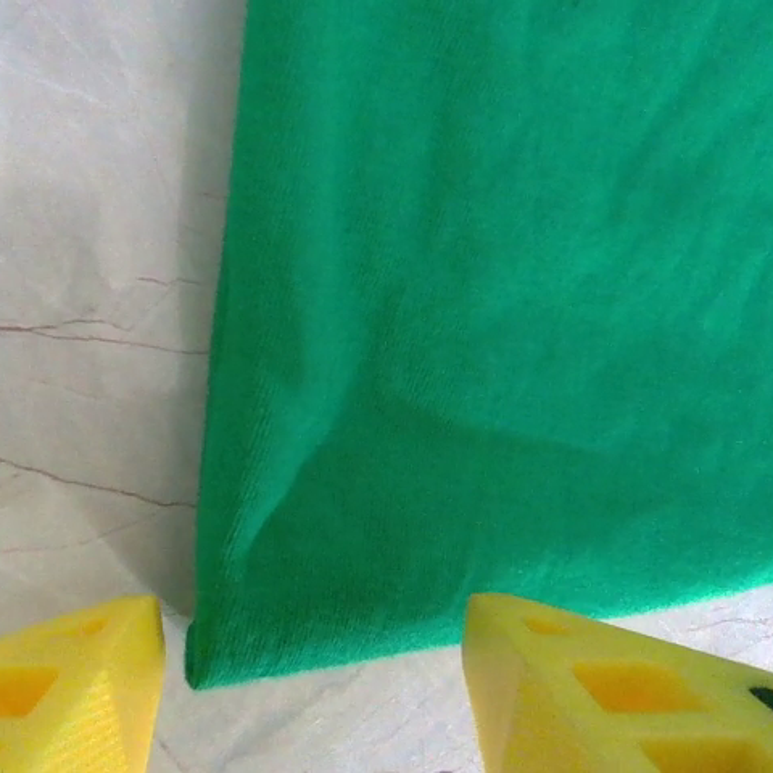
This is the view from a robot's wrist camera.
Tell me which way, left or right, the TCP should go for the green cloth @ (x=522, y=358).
right
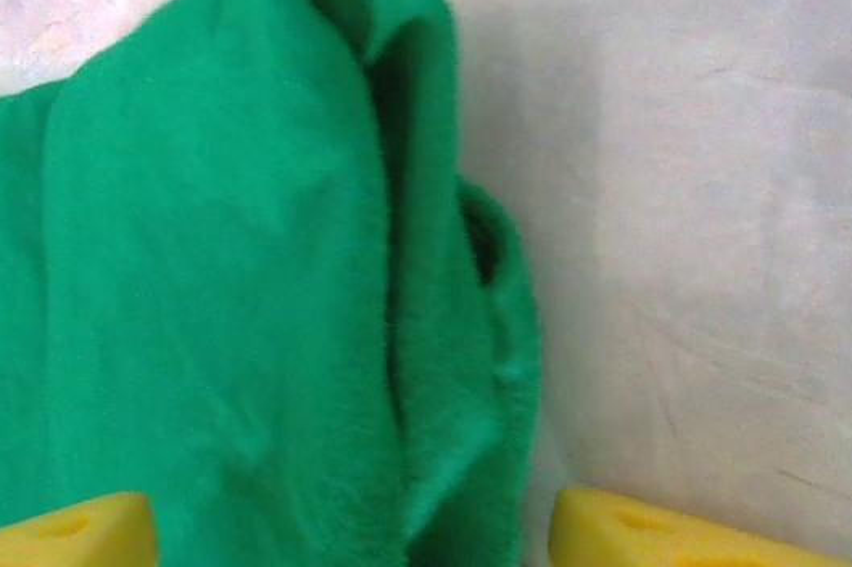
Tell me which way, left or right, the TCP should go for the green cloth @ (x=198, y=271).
left
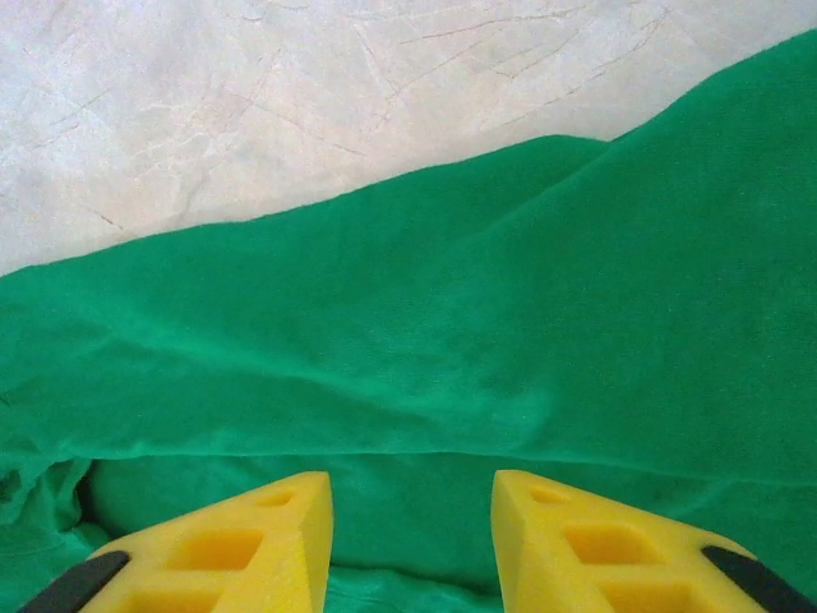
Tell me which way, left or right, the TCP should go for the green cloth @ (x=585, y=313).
right
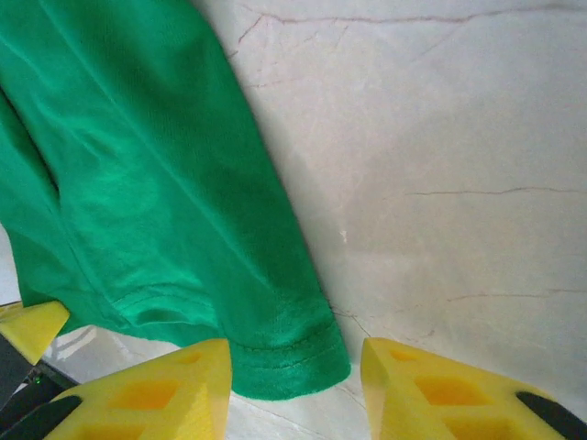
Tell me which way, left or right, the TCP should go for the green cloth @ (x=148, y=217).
left
